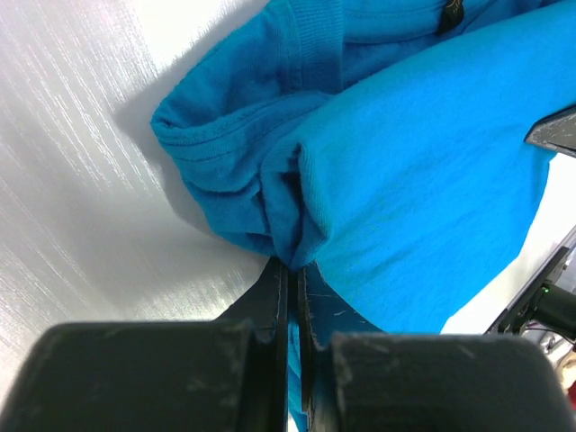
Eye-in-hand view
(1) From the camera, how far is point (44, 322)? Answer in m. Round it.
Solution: 0.10 m.
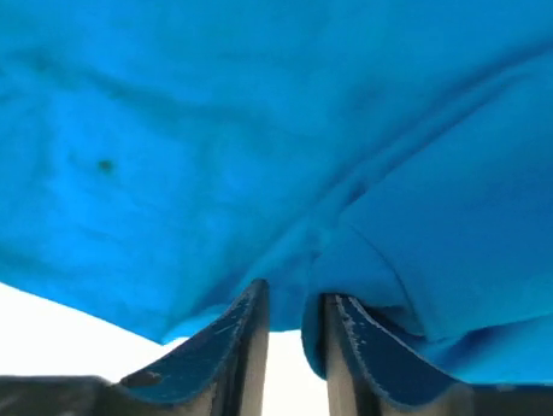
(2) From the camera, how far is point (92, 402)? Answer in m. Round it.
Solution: 0.04 m.
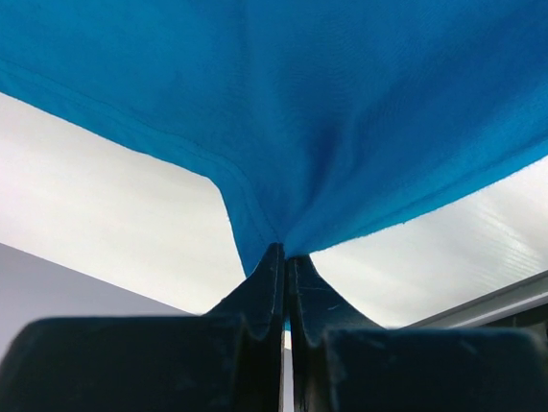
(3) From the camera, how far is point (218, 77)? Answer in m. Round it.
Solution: 0.15 m.
